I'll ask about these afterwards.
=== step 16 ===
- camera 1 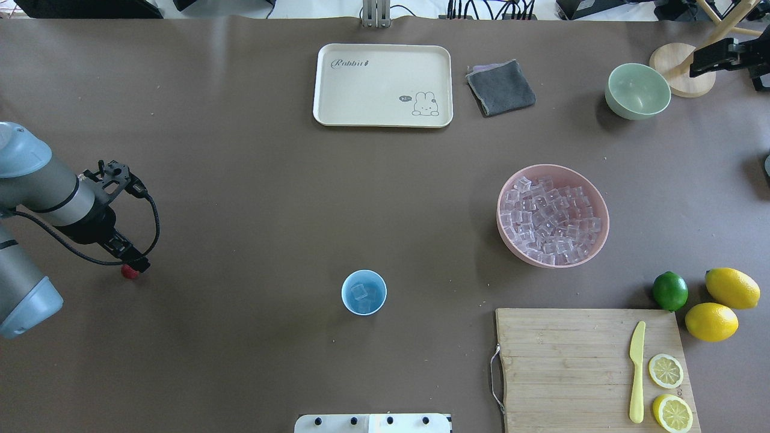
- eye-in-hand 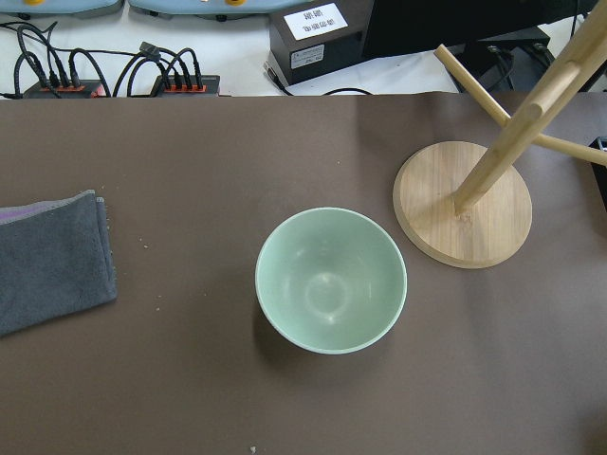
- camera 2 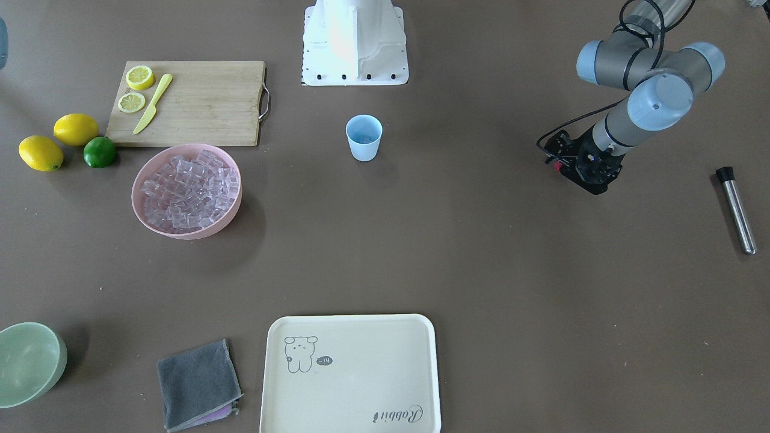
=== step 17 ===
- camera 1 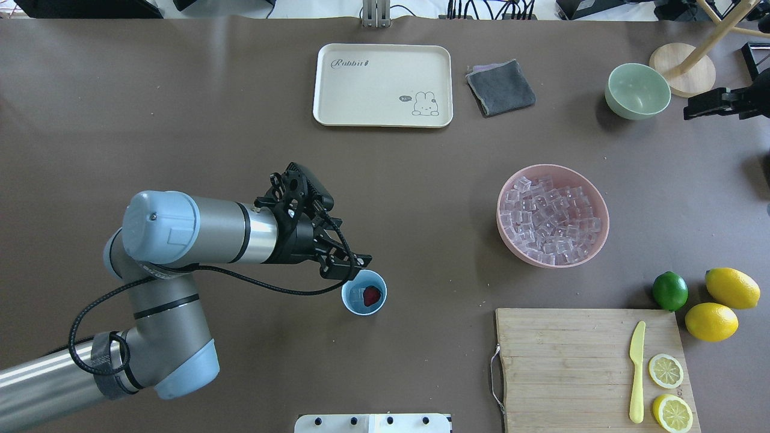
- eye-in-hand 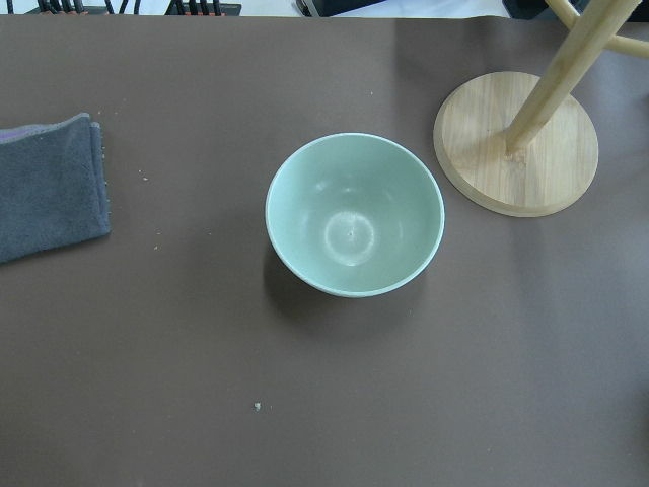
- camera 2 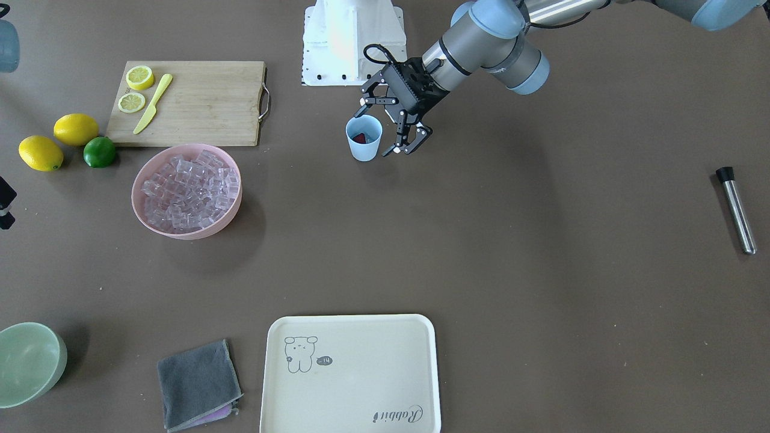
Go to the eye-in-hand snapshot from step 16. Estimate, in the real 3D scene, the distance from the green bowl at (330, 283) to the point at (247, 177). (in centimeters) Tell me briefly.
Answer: 15.3cm
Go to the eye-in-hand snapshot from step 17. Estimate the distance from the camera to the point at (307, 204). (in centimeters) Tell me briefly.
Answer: 38.8cm.
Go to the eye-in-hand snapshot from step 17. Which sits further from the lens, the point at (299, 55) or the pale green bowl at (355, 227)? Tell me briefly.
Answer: I think the point at (299, 55).
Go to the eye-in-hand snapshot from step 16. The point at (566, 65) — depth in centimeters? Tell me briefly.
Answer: It's about 27.1cm away.
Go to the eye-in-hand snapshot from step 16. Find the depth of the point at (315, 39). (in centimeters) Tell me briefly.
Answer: Estimated at 61.6cm.
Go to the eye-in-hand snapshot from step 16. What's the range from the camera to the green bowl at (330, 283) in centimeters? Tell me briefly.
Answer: Estimated at 43.0cm.
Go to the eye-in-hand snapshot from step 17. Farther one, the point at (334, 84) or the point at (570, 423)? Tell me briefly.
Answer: The point at (334, 84), it's more distant.
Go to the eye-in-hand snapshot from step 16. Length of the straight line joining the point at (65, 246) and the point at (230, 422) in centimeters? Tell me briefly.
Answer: I'd say 23.7cm.
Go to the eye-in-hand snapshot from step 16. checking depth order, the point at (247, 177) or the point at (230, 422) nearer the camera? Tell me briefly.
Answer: Going with the point at (230, 422).
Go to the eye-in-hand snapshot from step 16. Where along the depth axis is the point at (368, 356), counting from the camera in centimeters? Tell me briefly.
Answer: Roughly 41.7cm from the viewpoint.
